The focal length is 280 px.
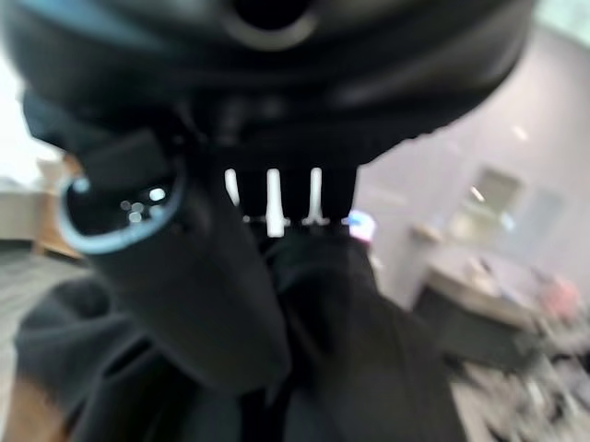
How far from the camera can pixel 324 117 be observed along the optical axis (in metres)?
0.06

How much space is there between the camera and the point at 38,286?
1242 millimetres

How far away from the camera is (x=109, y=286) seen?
0.210 ft

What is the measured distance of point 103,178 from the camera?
59mm

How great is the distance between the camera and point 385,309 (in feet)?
0.30

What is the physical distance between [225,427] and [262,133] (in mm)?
83

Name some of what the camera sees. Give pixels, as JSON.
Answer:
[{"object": "black cloth", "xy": [369, 368]}]

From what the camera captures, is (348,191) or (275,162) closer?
(275,162)

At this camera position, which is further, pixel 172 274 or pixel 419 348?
pixel 419 348

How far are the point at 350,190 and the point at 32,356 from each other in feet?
0.46

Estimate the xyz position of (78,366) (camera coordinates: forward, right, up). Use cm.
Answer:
(9.8, -7.7, -4.8)

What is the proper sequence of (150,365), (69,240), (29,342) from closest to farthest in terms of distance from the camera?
(69,240)
(150,365)
(29,342)

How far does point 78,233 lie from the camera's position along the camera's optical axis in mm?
61

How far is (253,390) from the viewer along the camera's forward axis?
0.08 meters

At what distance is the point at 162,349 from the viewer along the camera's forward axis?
7.7cm

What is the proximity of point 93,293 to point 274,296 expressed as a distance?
9.3 cm

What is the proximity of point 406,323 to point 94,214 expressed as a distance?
93 millimetres

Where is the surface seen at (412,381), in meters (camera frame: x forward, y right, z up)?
(0.081, 0.034, -0.044)
